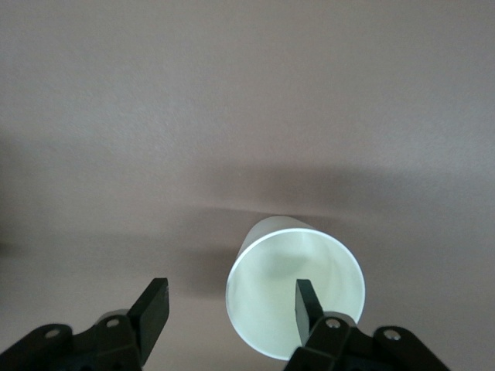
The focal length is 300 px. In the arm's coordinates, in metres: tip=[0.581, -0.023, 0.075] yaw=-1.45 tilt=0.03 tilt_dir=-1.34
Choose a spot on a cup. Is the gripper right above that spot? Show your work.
Cup: pixel (282, 250)
Spot straight below the gripper: (231, 298)
Offset right in the picture ≈ 0.039 m
Offset up in the picture ≈ 0.004 m
Picture right, in the arm's axes = (cos(yaw), sin(yaw)) = (cos(-1.45), sin(-1.45)) = (0.121, -0.993)
Picture up, in the arm's axes = (-sin(yaw), cos(yaw)) = (0.993, 0.121)
Move = offset right * picture right + offset up * picture up = 0.039 * (0.121, -0.993) + 0.004 * (0.993, 0.121) = (0.009, -0.038) m
Target = tip + move = (0.581, -0.023) + (0.009, -0.038) = (0.590, -0.061) m
Distance to move = sqrt(0.009^2 + (-0.038)^2) = 0.039 m
Lined up (within 0.02 m)? 0.039 >= 0.02, so no
